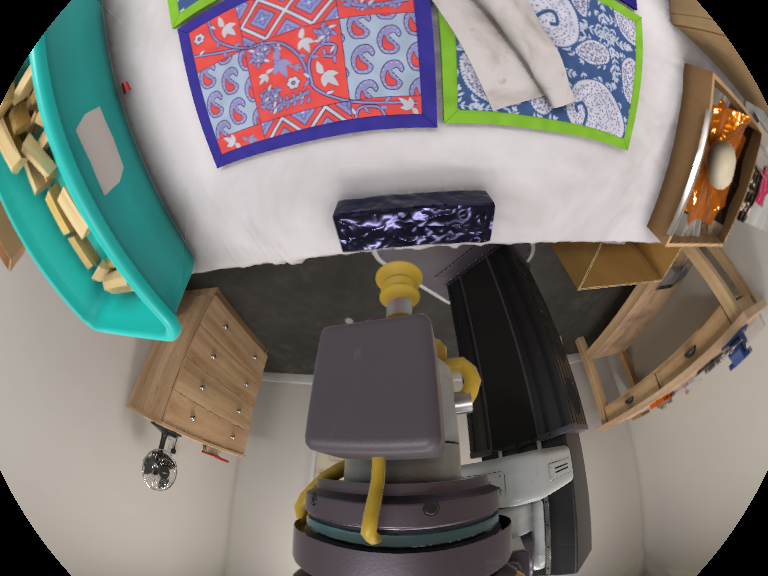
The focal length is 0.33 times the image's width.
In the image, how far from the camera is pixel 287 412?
2.095 metres

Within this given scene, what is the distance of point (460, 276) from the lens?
0.965m

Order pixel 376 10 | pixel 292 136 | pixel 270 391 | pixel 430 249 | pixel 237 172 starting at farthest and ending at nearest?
pixel 270 391 → pixel 430 249 → pixel 237 172 → pixel 292 136 → pixel 376 10

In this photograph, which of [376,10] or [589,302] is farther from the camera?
[589,302]

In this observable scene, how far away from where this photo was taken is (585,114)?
0.455 ft

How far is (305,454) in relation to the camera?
1807 millimetres

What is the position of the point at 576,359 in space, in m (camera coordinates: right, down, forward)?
(1.938, 0.720, 2.003)

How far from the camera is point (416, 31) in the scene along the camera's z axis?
11.4 cm

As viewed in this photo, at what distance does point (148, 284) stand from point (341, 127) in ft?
0.763

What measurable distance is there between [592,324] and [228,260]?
8.086ft

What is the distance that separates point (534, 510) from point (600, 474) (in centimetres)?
220.4

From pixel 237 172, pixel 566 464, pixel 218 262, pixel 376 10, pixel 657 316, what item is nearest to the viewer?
pixel 376 10

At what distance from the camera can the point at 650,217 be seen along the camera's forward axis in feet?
0.652

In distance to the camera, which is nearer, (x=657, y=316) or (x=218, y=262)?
(x=218, y=262)

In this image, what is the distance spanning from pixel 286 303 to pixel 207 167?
1.441 m

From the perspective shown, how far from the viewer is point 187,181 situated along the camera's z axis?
0.658 ft

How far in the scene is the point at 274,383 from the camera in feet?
7.611

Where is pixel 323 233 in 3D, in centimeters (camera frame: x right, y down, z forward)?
(-6.3, -5.6, 25.6)

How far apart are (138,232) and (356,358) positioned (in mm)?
280

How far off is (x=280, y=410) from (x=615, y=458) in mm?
3194

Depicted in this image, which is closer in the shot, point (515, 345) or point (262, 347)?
point (515, 345)

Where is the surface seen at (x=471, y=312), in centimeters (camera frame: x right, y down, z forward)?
(29.8, 8.3, 83.6)

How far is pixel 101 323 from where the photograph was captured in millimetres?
259
